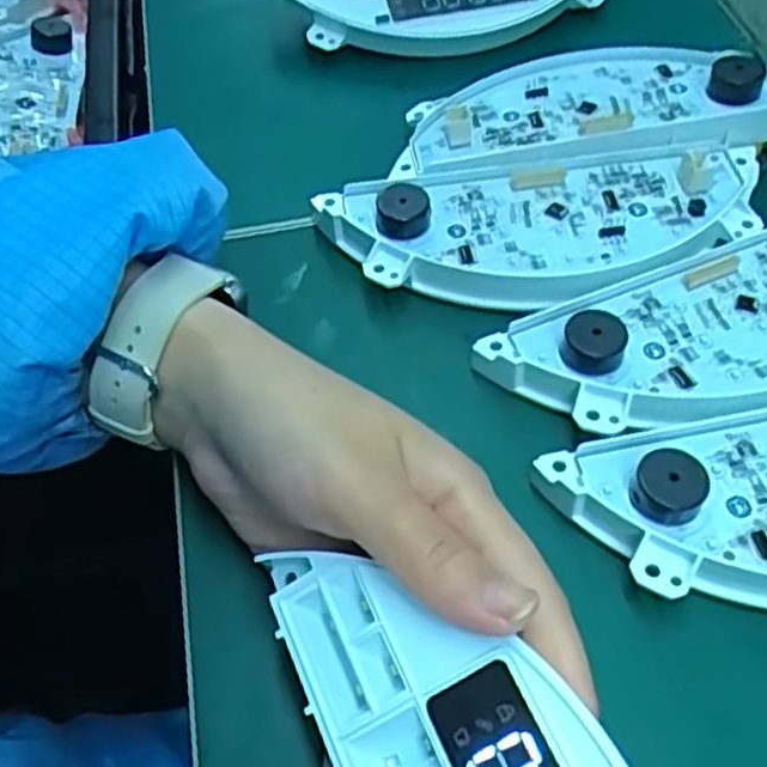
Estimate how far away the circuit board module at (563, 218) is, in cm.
34.8
